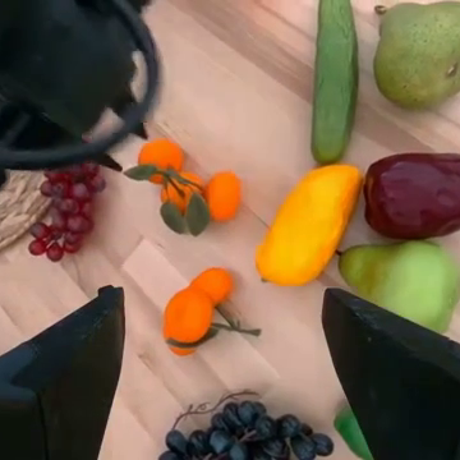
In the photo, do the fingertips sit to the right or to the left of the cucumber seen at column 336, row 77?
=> left
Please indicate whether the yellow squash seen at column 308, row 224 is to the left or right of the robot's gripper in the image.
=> right
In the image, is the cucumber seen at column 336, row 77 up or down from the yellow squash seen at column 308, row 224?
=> up
